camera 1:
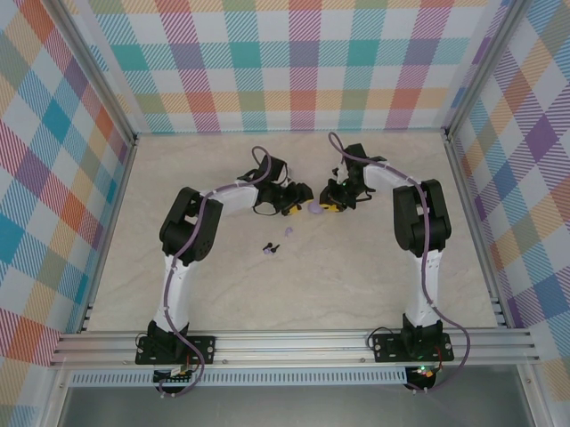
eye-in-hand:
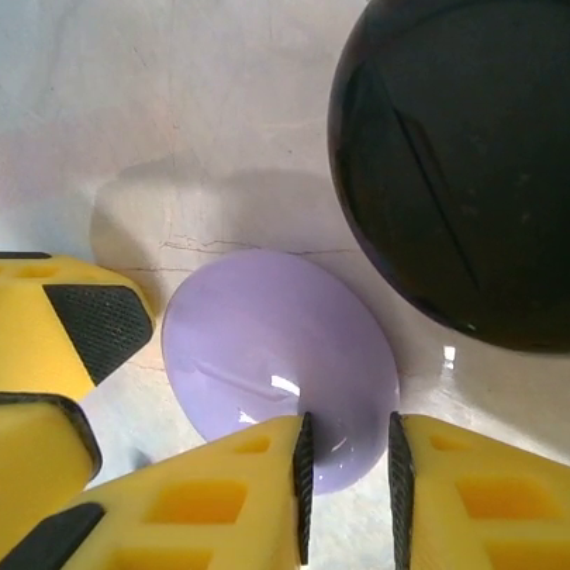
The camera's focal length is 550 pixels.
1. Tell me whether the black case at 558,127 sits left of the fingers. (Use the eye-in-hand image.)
Nope
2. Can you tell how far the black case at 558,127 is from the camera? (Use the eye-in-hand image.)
Close to 5 centimetres.
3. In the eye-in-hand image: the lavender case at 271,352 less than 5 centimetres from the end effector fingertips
Yep
